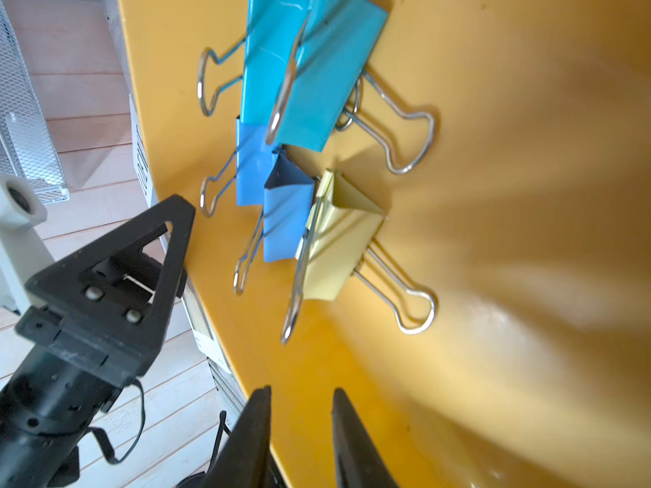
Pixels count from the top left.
The blue binder clip located at (x=276, y=10) lies ahead of the gripper tips, along the gripper axis, by 7.9 centimeters.
The lateral shift required before the jaws line up with the blue binder clip located at (x=276, y=10) is 1.1 centimeters to the left.
Relative to where the jaws point in the wrist view, the blue binder clip located at (x=276, y=10) is 11.5 centimeters up.
